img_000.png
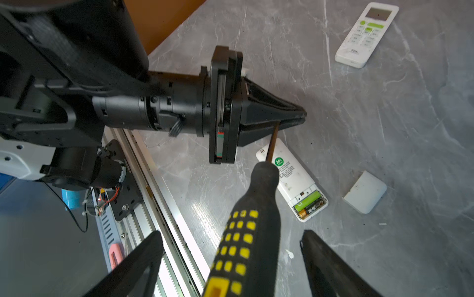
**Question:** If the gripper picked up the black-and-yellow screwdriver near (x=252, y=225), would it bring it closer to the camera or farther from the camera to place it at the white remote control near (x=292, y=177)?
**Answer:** farther

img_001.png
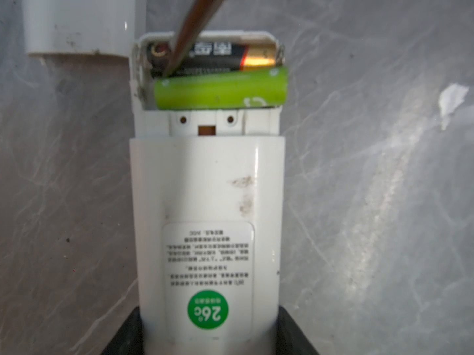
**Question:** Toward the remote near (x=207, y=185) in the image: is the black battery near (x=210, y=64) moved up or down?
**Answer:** down

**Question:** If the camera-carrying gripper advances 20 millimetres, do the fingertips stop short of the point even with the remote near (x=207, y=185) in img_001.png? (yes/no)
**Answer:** no

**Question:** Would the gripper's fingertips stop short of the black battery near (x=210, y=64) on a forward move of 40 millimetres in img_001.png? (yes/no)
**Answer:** no

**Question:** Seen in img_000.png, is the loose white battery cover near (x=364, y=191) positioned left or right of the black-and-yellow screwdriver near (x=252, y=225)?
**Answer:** right

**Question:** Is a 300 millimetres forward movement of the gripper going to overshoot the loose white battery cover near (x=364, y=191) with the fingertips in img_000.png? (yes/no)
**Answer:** yes

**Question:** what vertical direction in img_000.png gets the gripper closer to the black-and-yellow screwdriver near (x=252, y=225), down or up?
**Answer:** up

